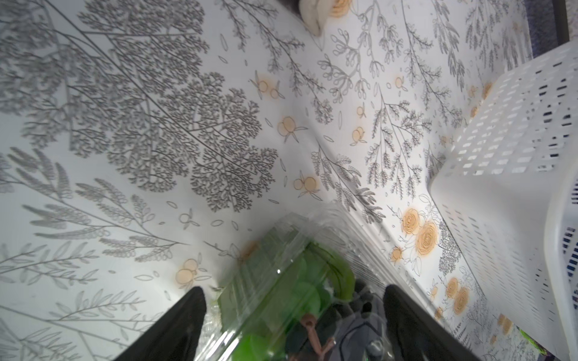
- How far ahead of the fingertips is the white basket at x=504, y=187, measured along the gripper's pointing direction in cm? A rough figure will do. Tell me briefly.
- 8 cm ahead.
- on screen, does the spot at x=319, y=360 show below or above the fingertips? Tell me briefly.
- The spot at x=319, y=360 appears below the fingertips in the picture.
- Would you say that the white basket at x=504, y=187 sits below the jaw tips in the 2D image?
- No.
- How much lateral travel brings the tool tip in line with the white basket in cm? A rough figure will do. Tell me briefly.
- Best guess: 17 cm right.
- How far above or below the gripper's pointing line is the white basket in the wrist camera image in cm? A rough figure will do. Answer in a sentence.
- You need 1 cm up.
